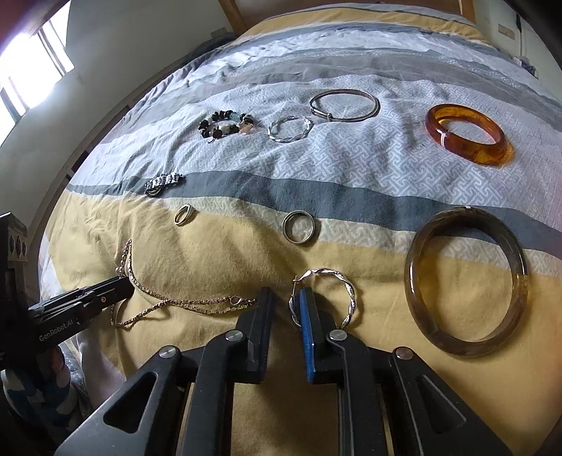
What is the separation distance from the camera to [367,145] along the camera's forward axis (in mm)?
137

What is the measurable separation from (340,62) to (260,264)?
329 mm

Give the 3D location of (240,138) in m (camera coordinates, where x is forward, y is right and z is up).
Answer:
(0.182, -0.042, 0.093)

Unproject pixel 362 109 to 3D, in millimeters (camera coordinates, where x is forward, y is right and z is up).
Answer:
(164, 71, 119)

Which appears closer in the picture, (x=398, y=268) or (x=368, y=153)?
(x=398, y=268)

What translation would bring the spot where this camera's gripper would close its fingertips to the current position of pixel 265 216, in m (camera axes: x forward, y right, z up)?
(0.002, -0.013, 0.050)

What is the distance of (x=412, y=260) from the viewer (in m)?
0.089

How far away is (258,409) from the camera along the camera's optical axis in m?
0.073

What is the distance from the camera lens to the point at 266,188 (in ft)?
0.464

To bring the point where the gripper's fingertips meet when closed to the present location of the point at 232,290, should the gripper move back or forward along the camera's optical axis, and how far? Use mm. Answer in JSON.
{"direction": "back", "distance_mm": 18}

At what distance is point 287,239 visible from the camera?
0.393 ft

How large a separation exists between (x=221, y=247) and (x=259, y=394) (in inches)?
3.32

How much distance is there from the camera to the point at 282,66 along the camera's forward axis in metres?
0.287

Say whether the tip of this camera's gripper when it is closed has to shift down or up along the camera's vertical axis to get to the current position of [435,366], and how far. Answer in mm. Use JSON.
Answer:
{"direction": "down", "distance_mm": 19}

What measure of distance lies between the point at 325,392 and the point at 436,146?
6.59 inches

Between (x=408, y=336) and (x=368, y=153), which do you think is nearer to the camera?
(x=408, y=336)

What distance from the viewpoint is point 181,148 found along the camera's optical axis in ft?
0.701

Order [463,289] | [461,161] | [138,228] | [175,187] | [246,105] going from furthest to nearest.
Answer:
[246,105] → [175,187] → [138,228] → [461,161] → [463,289]

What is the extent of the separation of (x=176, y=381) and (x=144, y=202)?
19.1 cm

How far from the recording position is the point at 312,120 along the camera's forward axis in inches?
6.79

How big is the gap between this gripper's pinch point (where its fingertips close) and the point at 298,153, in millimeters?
103

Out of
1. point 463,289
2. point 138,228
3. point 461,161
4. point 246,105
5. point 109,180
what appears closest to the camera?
point 463,289

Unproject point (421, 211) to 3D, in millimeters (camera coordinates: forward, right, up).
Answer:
(102, 75, 15)

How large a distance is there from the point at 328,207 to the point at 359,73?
0.215m

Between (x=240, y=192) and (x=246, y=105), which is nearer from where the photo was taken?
(x=240, y=192)

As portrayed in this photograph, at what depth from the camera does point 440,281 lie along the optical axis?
0.082m

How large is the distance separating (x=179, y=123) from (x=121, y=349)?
1.016ft
